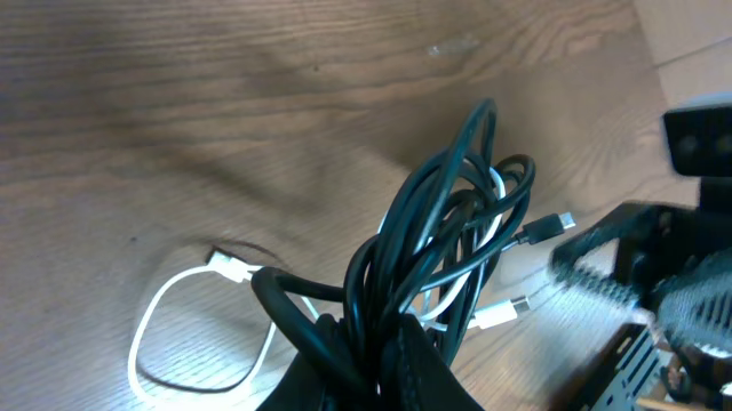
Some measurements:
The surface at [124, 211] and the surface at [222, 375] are 0.127 m apart.
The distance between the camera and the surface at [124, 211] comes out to 0.237 m.
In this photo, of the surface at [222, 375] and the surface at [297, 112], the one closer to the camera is the surface at [222, 375].
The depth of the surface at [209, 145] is 0.268 m.
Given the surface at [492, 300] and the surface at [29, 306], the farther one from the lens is the surface at [492, 300].
